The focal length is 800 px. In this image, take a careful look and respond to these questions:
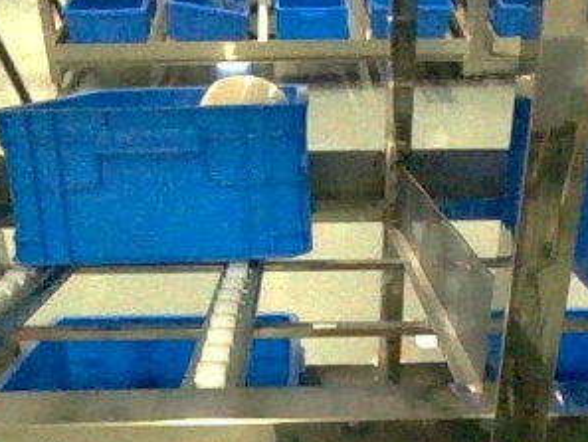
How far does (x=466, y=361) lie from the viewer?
27.31 inches

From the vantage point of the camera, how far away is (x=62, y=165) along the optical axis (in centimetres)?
80.9

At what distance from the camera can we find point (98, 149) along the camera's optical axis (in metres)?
0.805

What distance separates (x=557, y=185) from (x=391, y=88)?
2.397 feet

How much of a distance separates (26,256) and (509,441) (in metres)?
0.532

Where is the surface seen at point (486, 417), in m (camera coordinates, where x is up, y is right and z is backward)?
(-0.128, 0.125, -0.509)

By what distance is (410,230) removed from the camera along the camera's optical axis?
3.375ft

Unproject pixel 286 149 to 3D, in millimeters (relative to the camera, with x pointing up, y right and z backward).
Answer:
(69, -7, -808)

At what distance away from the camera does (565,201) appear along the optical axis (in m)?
0.437

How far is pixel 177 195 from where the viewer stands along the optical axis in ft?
2.679

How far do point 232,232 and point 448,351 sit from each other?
0.250 meters

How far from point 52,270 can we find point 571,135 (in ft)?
2.062

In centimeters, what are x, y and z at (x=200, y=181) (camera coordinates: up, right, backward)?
(3.7, -9.1, -81.3)

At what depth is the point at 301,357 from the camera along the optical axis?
48.50 inches

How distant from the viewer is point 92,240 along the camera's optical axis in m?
0.827

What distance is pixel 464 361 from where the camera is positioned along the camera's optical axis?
0.694 meters
